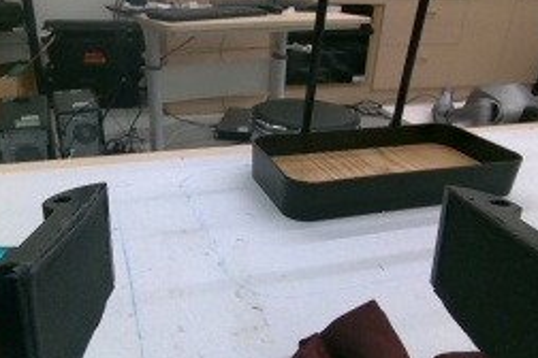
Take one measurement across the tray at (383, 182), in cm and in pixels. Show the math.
Real size ≈ 19.9 cm
Edges: (255, 180), (519, 162)
Apparent size = √((519 - 255)² + (180 - 162)²) = 265 px
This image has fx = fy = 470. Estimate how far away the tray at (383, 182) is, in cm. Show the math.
Distance from the camera = focal length × real size / apparent size = 470 × 19.9 / 265 = 35.3 cm
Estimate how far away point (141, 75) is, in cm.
272.0
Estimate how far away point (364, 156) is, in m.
0.404
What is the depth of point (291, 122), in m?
1.241
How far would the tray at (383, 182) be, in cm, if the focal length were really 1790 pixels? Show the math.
Distance from the camera = focal length × real size / apparent size = 1790 × 19.9 / 265 = 134.4 cm
